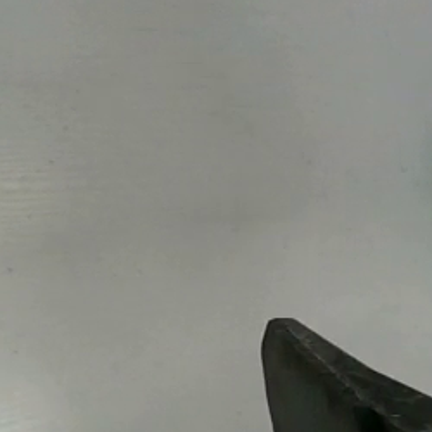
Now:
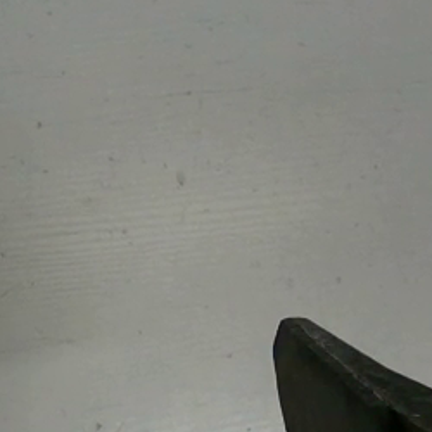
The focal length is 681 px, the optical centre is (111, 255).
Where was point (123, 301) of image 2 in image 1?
out of view
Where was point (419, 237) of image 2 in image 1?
[88, 232]
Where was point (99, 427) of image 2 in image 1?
out of view
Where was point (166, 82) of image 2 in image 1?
out of view
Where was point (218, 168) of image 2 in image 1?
out of view
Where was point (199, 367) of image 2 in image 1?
out of view
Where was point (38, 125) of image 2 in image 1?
out of view
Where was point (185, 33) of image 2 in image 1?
out of view
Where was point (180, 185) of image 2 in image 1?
out of view
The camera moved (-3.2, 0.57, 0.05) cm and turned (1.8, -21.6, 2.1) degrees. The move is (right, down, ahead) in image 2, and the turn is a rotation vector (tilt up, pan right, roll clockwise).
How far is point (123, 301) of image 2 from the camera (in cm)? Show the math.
Match in image 1: out of view, so can't triangulate
Estimated depth ≈ 30.8 cm
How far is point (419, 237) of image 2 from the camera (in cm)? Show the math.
Match in image 1: (88, 232)
Lens distortion: small
Corrected for the turn = (88, 232) rotated by (-1.8, 21.6, -2.1) degrees = (354, 249)
Parallax in x = 354 - 419 = -65 px
Pixels from centre = 354 - 111 = 243 px
Depth = (focal length * move right - pixels from centre * move ahead) / parallax = (681 * (-3.2) - 243 * 0.05) / (-65) = (-2179.2 - 12.15) / (-65) = -2191.35 / (-65) = 33.7 cm
